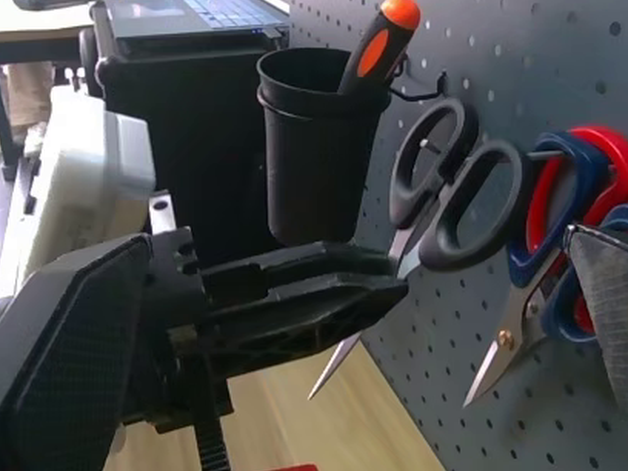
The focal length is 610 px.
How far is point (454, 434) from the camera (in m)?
0.408
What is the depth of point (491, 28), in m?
0.316
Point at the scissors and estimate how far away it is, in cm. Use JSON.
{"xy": [410, 208], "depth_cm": 31.7}
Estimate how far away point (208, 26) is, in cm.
75.7
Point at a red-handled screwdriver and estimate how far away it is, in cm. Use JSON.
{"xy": [376, 57], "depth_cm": 33.0}
